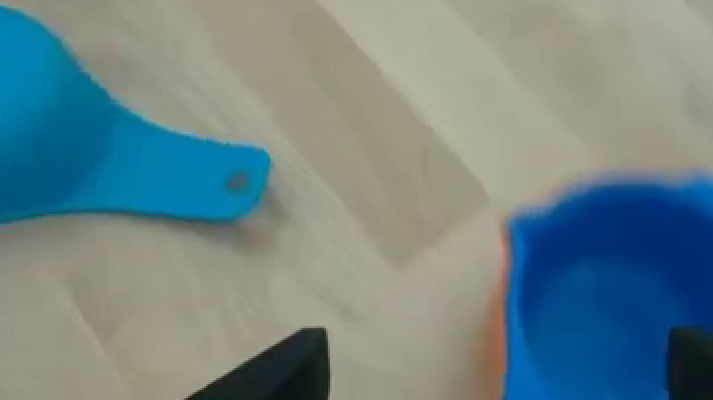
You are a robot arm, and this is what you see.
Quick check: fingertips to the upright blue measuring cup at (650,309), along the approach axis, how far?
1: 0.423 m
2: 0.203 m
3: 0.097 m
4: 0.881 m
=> 3
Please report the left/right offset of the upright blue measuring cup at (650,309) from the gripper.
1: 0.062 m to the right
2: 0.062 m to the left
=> 1
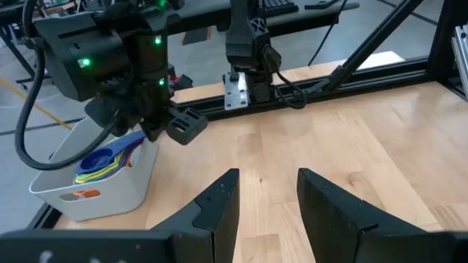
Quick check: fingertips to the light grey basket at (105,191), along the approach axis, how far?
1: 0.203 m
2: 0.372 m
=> 1
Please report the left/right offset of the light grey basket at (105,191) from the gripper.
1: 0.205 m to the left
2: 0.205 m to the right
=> 1
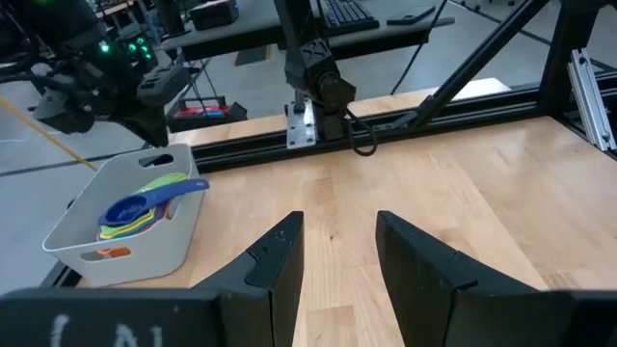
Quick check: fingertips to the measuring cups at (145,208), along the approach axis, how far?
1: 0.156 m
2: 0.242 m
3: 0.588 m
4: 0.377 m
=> 2
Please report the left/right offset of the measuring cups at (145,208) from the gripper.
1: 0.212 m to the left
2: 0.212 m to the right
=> 1
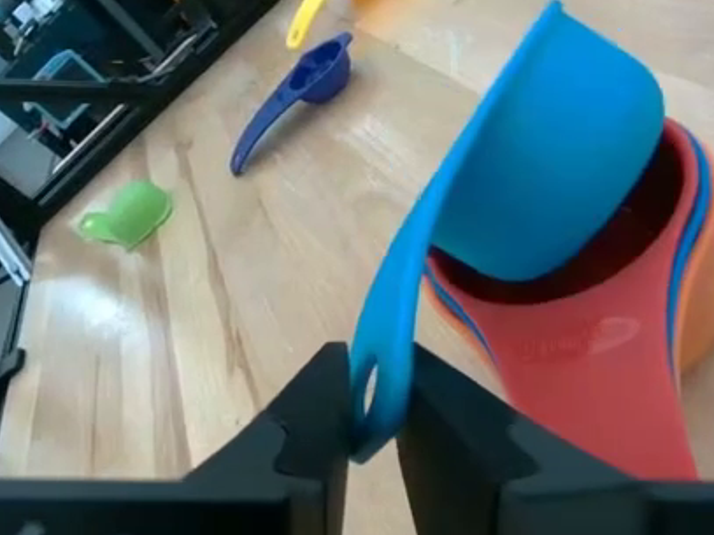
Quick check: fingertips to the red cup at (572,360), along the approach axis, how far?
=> 0.018 m
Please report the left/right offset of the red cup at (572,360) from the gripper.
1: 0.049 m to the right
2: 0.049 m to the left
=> 1
